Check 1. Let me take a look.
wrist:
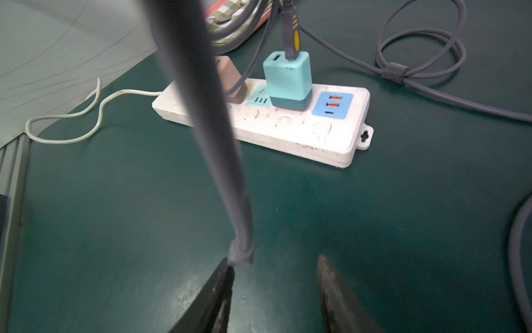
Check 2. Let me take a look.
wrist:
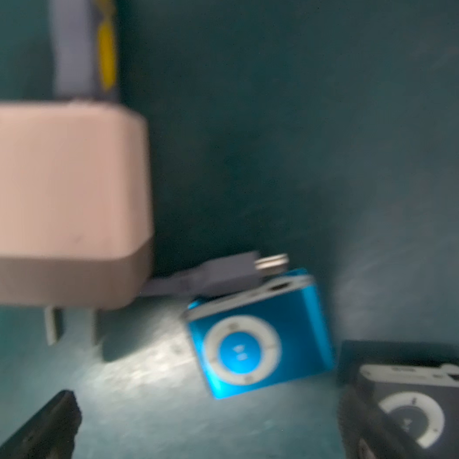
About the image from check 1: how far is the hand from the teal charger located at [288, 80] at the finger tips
approx. 151 millimetres
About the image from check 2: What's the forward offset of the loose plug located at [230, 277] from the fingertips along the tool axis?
approx. 13 millimetres
